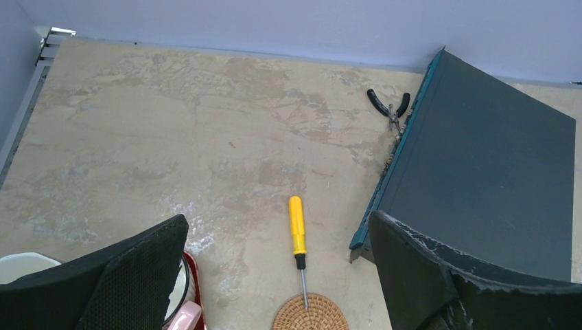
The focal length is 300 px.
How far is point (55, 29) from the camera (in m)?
0.50
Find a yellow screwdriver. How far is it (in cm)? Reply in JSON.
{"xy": [296, 209], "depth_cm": 41.1}
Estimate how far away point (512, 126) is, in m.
0.52
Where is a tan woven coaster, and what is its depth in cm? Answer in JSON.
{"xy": [318, 315], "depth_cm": 36.6}
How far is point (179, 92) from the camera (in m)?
0.48
